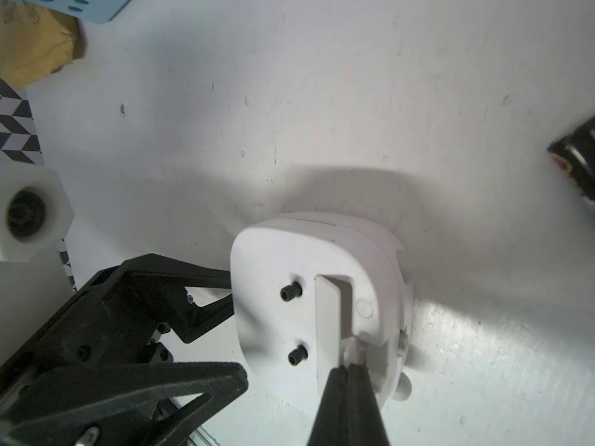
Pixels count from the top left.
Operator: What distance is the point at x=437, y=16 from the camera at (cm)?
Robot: about 9.0 cm
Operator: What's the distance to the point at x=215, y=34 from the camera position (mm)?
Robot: about 161 mm
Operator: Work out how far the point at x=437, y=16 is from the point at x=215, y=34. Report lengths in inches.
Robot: about 5.1 in
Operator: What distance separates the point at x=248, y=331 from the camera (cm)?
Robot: about 13.4 cm
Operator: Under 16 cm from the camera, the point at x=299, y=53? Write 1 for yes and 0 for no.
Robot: 1
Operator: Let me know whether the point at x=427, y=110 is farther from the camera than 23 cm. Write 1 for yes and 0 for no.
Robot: 0
